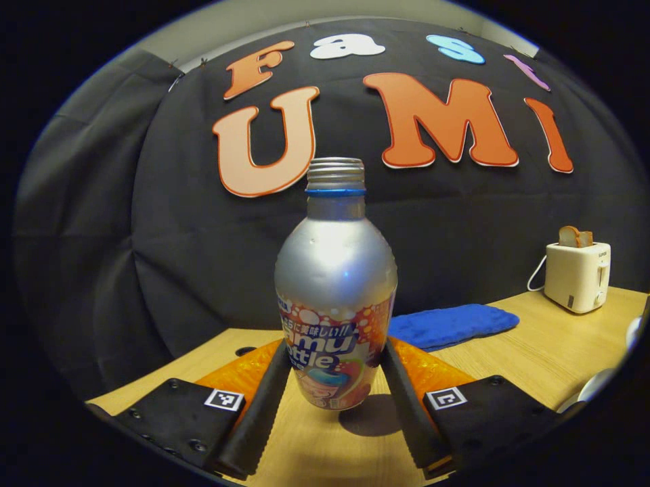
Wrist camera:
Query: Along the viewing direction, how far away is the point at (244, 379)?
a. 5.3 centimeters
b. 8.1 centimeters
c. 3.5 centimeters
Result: b
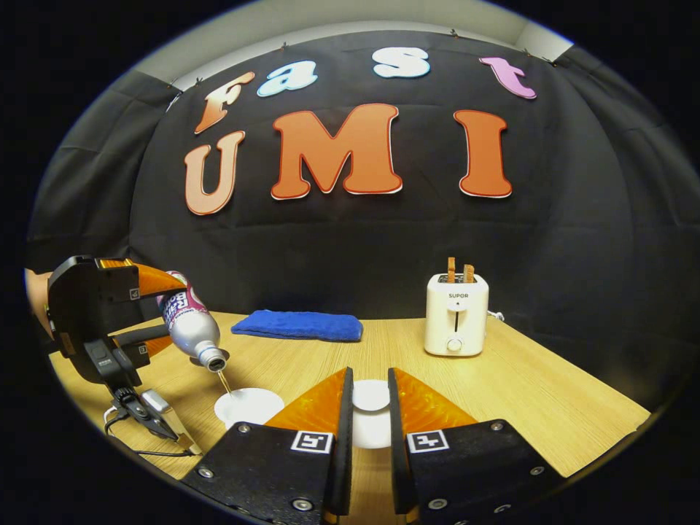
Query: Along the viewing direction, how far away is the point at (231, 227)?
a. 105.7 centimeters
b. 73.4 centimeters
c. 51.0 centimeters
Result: b
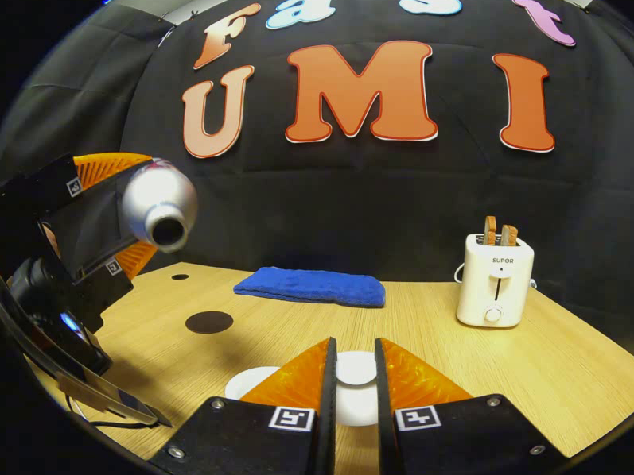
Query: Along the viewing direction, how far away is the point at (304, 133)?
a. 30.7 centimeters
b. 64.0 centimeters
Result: b
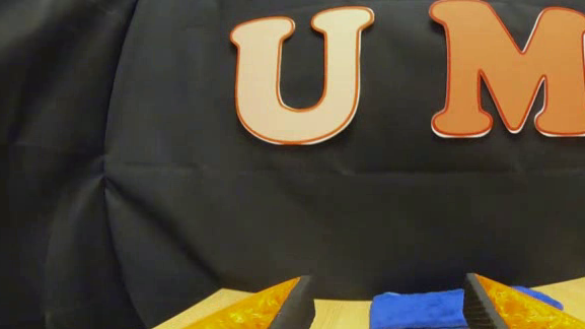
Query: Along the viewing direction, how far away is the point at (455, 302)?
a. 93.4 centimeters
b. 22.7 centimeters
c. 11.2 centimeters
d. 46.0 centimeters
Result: d
